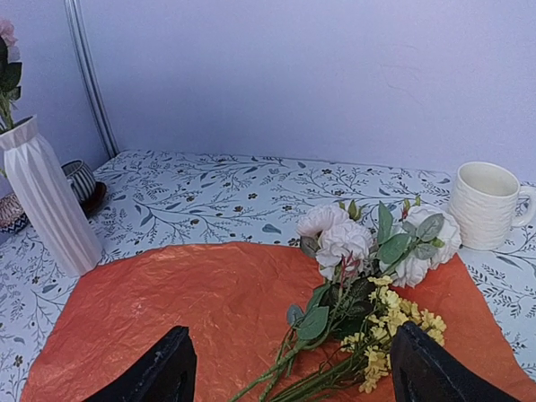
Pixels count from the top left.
- Pushing the vase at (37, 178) leftward: does that bring it nearer the image centre?
- no
- From the camera's perspective, should a hand pushing the vase sideways away from the gripper start on its left or right side?
- right
